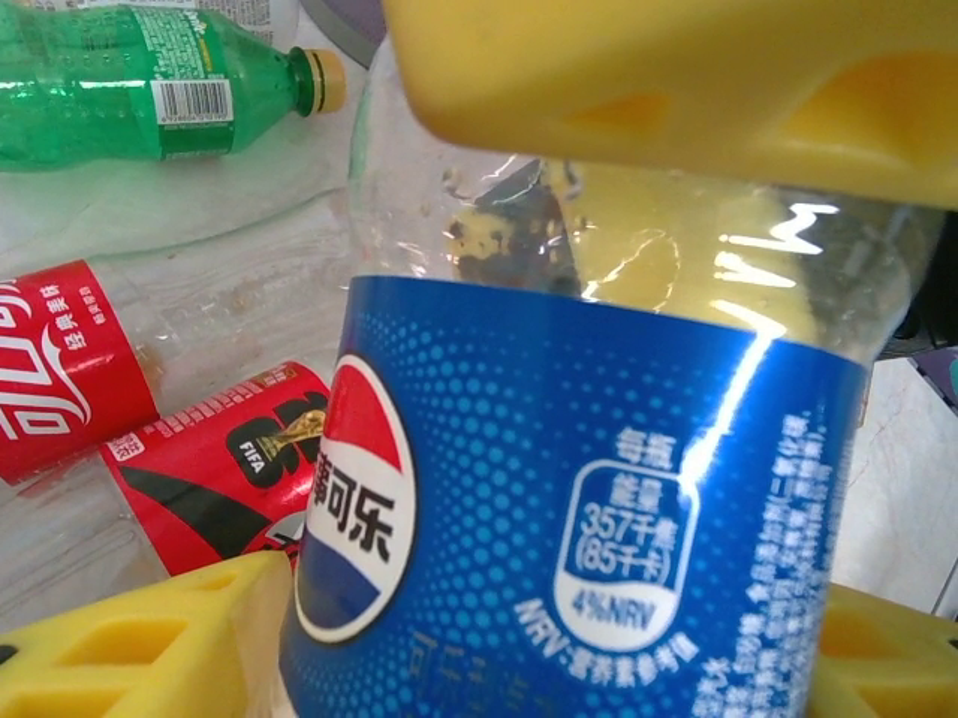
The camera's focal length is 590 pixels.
> If someone said the red label at (75, 389) is farther from the camera than the yellow cap at (327, 68), would they be right or wrong?
Wrong.
> If this photo were flipped left to right, which half would the red label at (75, 389) appear in, left or right?
Right.
> Which side edge of the image does the red label at (75, 389) fail to be nearer to than the yellow cap at (327, 68), right or left?
Right.
> Is the x-value of the yellow cap at (327, 68) larger than that of the green bottle at (124, 83) in the image?
Yes.
> With two side-by-side cameras at this spot, which would have the smaller pixel offset between views: the red label at (75, 389) or the yellow cap at (327, 68)?
The yellow cap.
